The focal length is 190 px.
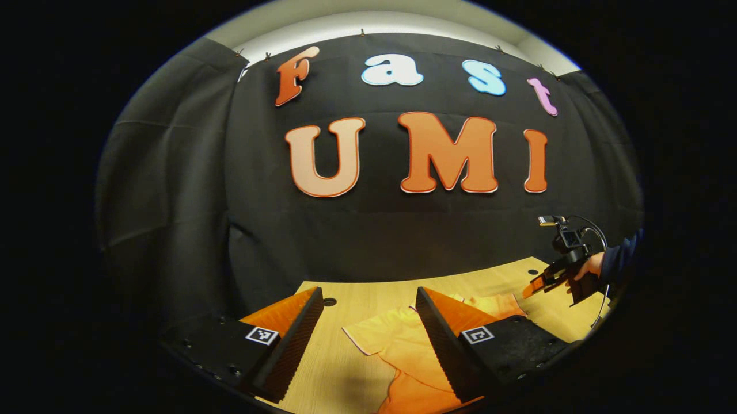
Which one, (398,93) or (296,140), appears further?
(296,140)

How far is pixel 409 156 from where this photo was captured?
602mm

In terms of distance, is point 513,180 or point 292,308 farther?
point 513,180

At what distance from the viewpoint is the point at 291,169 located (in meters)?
0.663

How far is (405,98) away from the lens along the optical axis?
562mm

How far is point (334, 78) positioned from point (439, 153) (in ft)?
1.845

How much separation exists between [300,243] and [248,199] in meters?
0.306

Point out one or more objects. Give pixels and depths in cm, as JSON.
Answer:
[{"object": "shirt", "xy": [397, 344], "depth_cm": 34.7}]

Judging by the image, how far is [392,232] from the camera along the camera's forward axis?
657mm

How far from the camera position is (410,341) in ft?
1.125

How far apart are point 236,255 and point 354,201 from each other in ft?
1.945

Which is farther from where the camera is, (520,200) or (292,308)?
(520,200)

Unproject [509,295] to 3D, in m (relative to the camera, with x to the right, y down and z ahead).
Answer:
(0.509, 0.352, 0.446)

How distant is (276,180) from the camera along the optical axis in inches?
26.21

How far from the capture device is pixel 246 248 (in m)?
0.650

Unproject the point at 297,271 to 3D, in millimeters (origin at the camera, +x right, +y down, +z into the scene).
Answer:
(-301, 298, 705)

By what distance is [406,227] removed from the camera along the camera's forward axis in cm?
65.0

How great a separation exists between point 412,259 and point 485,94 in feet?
2.829
